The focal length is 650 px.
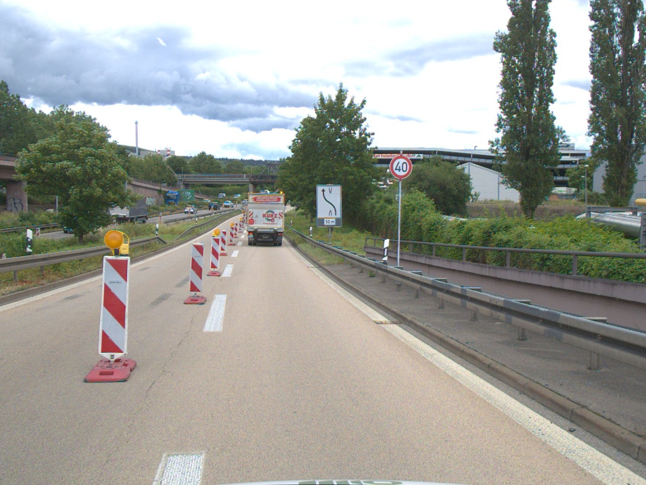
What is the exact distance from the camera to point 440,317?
1183 centimetres

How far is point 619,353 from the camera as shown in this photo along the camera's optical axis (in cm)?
607

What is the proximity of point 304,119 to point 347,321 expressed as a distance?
207 feet

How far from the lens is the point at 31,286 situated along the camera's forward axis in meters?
15.8

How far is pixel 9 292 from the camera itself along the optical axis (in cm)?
1461

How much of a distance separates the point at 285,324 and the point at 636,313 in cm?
570

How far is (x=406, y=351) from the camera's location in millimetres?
9063

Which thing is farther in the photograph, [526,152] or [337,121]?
[526,152]

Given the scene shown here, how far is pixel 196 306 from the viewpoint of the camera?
1394 cm

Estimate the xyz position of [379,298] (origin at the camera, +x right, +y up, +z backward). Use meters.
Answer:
(1.34, -1.26, -15.51)

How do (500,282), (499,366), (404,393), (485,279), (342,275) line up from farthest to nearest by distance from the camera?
(342,275) → (485,279) → (500,282) → (499,366) → (404,393)

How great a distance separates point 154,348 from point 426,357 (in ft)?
12.1

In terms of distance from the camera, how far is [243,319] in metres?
12.0

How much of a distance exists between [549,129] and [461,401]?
61038mm

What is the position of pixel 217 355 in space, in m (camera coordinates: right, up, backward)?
(-1.37, -1.40, -8.45)

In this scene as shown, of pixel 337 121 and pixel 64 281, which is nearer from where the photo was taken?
pixel 64 281

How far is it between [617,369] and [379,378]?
101 inches

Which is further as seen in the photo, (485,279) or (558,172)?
(558,172)

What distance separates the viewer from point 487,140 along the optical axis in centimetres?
6610

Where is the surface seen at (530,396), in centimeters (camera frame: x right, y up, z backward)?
(207, -146, -651)

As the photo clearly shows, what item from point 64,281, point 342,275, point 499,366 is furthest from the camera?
point 342,275

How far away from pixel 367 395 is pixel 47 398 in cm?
322

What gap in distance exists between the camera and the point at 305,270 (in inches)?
1012
